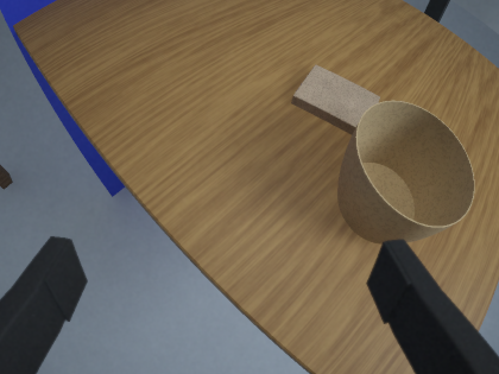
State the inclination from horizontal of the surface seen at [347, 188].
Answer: 82°
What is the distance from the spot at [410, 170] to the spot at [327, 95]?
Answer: 5.9 inches
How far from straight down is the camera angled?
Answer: 27°
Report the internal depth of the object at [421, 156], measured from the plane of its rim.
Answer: 3.8 inches
